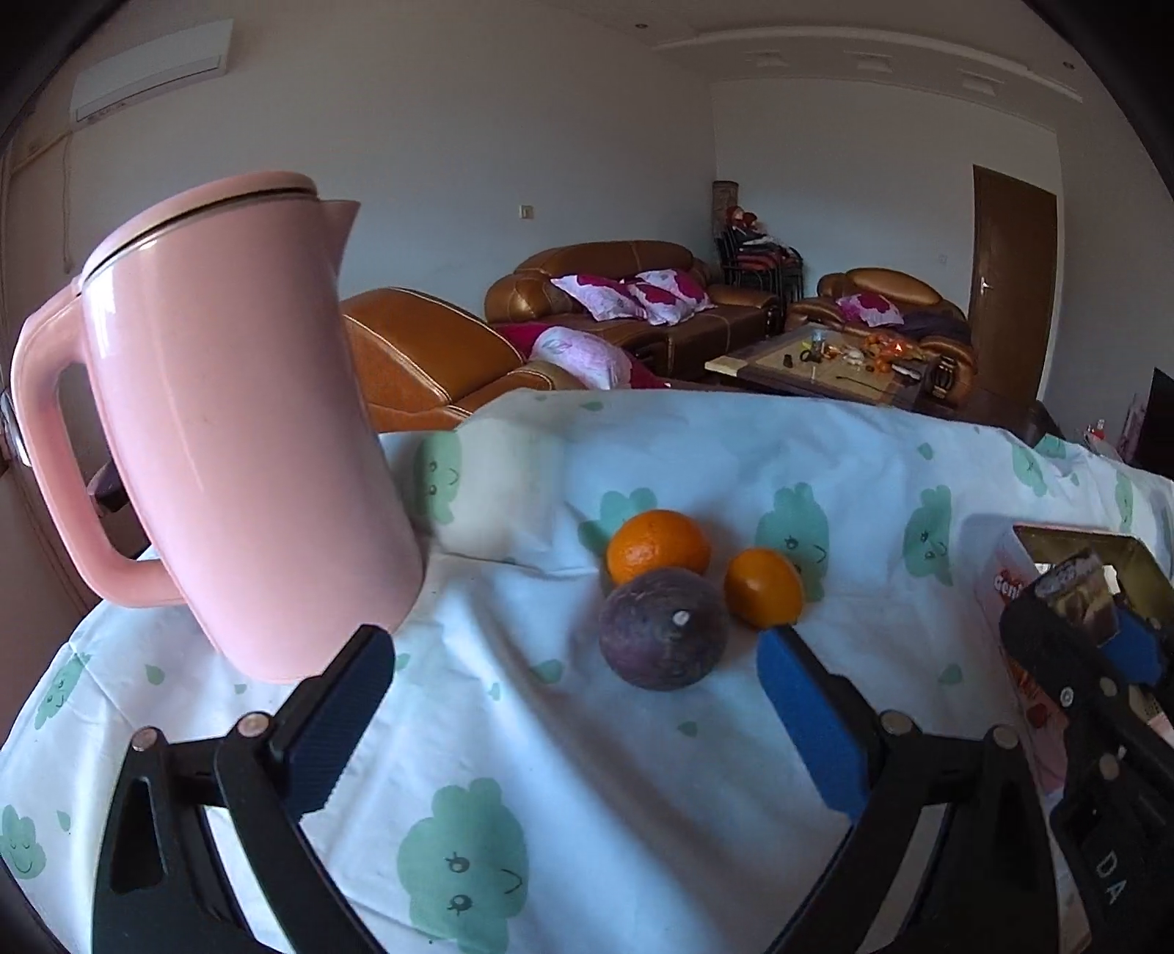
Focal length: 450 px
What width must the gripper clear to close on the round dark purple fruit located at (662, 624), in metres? 0.049 metres
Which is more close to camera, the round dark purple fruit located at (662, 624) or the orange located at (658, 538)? the round dark purple fruit
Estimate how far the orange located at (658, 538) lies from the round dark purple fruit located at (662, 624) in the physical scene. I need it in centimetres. 5.2 centimetres
